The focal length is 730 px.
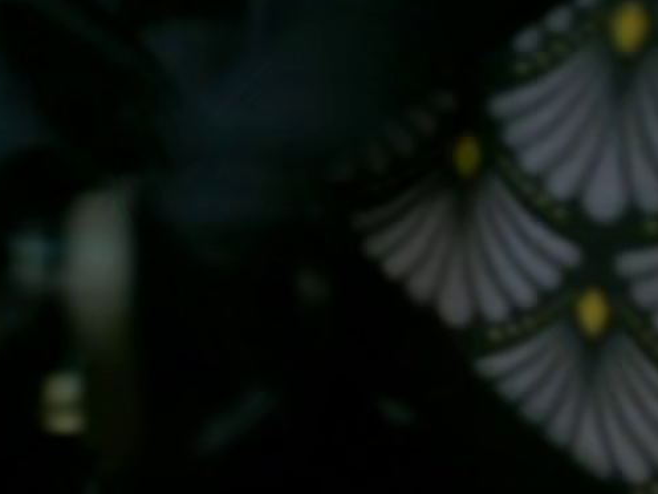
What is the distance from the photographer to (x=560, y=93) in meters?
0.112

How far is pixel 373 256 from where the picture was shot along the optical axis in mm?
112

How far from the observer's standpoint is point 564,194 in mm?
113

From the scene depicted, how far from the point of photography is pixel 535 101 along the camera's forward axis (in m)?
0.112

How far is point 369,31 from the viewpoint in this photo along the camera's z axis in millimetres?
103

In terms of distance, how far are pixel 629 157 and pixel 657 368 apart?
0.100 feet

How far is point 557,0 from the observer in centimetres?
10.5

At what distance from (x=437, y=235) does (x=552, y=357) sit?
0.025 metres

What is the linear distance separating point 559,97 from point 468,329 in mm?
36

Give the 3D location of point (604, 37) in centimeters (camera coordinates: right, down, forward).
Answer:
(3.7, -2.8, 10.9)

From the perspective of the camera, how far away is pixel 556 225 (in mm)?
114

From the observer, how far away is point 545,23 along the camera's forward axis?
10.6 centimetres

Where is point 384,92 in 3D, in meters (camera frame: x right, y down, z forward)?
(0.007, -0.021, 0.105)

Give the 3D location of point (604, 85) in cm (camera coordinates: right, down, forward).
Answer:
(3.7, -2.2, 11.1)

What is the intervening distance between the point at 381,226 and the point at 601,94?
35 mm

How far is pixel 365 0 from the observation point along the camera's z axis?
0.102 metres

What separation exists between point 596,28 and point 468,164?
2.4 centimetres
